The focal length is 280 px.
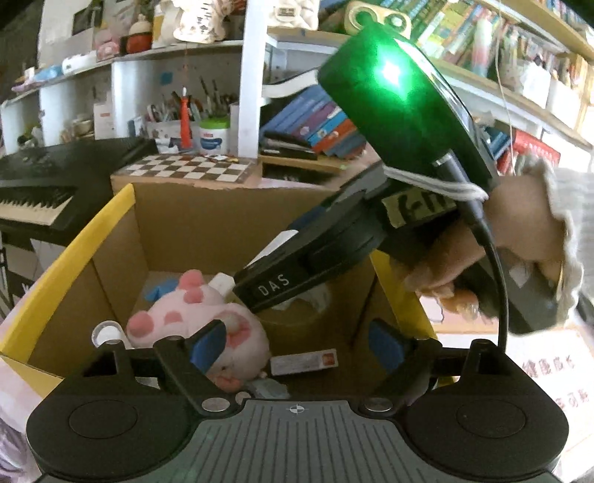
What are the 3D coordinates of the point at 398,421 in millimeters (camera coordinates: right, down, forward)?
(23, 39, 54)

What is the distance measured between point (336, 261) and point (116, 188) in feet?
1.705

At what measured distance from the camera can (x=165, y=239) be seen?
0.278 m

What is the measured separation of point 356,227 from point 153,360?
0.090 metres

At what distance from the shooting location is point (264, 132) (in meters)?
0.578

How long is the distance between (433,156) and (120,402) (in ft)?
0.382

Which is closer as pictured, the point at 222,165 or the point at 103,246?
the point at 103,246

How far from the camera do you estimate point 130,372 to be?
2.61 inches

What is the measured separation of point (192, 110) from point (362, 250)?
0.767 meters

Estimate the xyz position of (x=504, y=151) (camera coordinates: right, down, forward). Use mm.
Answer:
(540, -274, 542)

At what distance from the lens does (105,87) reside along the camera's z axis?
69.9 cm

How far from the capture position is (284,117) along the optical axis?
0.580m

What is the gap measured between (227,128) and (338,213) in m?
0.598

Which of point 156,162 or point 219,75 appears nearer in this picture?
point 156,162

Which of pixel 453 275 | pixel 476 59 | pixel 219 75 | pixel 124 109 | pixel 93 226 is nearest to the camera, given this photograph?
pixel 453 275

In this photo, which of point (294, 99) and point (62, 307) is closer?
point (62, 307)

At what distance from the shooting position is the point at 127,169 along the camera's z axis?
460 mm

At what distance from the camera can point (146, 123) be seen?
661 millimetres

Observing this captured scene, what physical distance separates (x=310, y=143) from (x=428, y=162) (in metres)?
0.567

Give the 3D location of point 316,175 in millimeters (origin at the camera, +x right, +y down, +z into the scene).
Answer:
(39, -180, 607)

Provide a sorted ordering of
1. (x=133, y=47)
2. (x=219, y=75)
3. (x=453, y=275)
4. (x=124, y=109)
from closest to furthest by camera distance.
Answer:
(x=453, y=275), (x=133, y=47), (x=124, y=109), (x=219, y=75)

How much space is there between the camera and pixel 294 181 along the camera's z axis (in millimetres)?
620

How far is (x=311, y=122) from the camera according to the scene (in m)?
0.581
